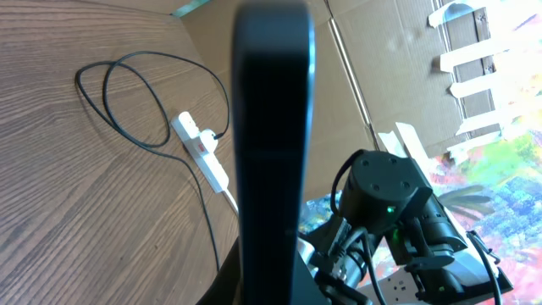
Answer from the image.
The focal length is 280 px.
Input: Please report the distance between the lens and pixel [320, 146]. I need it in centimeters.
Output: 102 cm
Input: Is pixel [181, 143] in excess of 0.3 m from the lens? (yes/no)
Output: yes
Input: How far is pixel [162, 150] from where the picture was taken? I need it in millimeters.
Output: 538 mm
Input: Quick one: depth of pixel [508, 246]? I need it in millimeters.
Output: 1158 mm
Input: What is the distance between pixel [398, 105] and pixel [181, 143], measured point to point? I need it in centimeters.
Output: 74 cm
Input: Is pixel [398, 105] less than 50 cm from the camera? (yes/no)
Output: no
